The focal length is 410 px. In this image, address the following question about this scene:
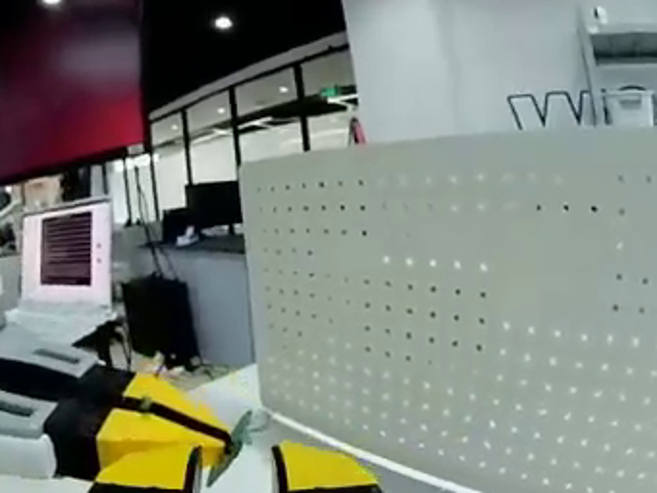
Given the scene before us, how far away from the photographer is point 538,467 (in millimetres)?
327

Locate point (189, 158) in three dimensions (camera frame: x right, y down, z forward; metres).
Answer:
(-1.734, -1.135, 4.892)

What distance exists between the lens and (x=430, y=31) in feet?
7.94

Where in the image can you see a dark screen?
(47, 70)

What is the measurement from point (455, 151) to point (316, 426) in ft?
1.27

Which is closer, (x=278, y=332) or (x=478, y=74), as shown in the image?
(x=278, y=332)

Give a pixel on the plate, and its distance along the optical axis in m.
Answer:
(538, 339), 0.324 m

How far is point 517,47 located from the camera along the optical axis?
90.27 inches

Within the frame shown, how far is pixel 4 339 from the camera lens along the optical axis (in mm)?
146

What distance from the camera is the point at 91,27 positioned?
559 mm

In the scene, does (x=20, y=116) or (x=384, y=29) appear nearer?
(x=20, y=116)

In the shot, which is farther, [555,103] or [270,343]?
[555,103]

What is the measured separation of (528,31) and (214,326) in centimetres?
287.4

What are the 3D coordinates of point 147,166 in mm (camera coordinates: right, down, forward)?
(-2448, -1128, 5126)

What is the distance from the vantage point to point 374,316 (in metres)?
0.43

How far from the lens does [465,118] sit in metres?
2.57

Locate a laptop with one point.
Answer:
[66, 253]

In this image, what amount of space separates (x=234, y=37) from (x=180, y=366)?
3384 mm

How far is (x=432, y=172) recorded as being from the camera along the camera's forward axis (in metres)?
0.37

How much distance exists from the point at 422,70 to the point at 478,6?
685mm

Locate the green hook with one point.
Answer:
(245, 424)
